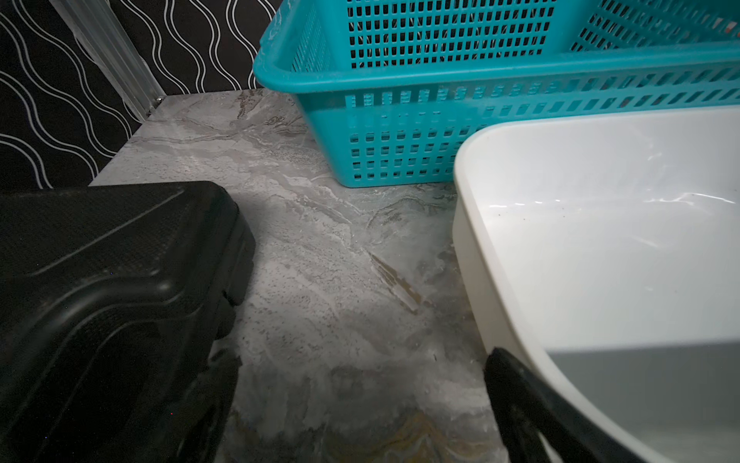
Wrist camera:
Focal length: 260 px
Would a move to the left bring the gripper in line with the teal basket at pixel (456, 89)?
no
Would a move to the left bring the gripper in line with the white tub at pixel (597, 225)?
no
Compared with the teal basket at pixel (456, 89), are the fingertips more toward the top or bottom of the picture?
The fingertips are nearer the bottom of the picture than the teal basket at pixel (456, 89).
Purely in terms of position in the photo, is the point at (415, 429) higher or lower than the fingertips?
In the photo, the point at (415, 429) appears lower than the fingertips.
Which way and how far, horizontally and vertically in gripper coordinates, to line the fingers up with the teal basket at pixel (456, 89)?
The gripper should go 5 cm right and 8 cm up.
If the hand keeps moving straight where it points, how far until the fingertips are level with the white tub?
Roughly 10 cm ahead of the tips.
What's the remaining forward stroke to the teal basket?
The teal basket: 10 cm.
